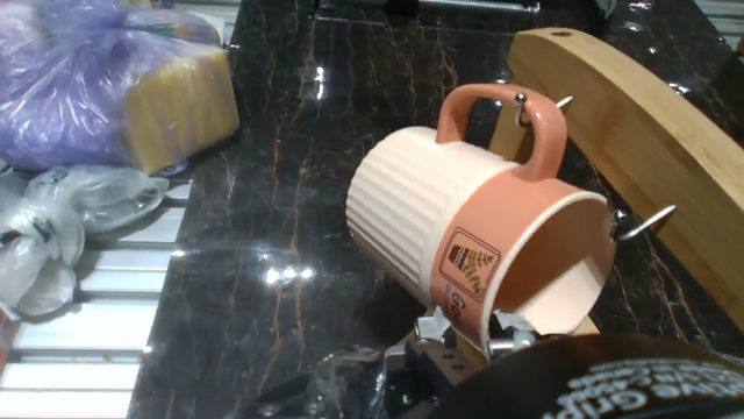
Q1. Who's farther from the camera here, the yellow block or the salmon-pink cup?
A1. yellow block

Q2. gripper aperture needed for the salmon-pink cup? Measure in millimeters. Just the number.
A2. 113

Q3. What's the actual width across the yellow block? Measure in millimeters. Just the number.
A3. 71

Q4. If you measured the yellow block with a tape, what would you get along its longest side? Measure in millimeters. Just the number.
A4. 100

